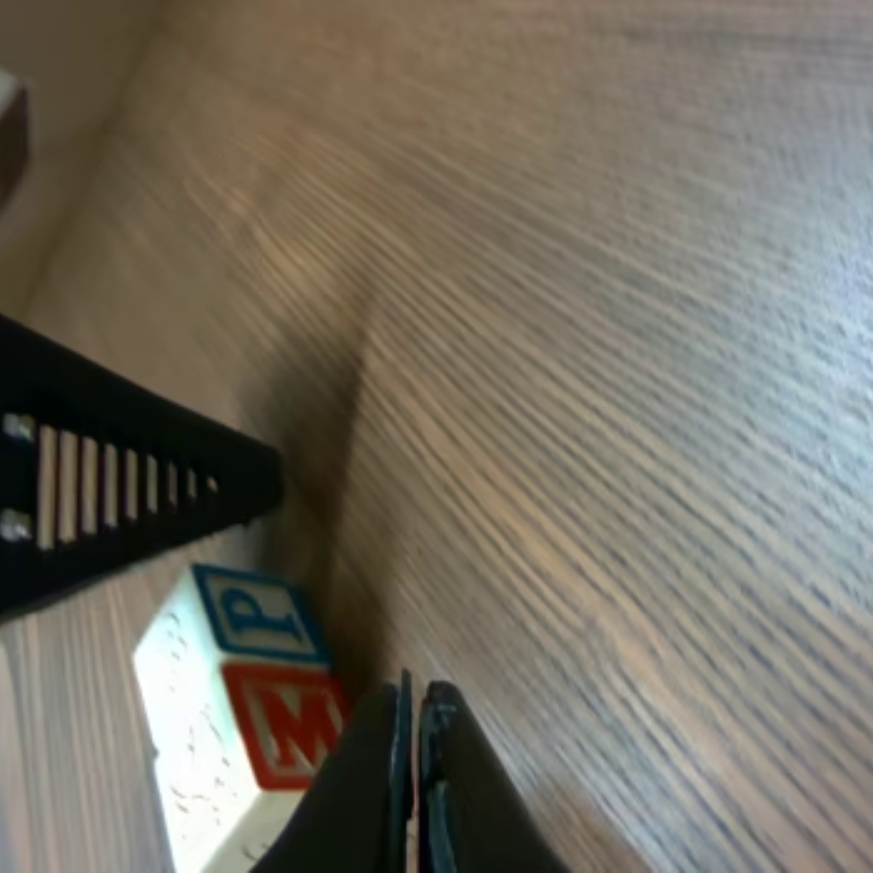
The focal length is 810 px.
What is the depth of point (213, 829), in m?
0.147
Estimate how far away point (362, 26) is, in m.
0.261
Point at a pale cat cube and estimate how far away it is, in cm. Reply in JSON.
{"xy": [248, 709], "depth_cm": 15.6}
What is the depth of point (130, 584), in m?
0.276
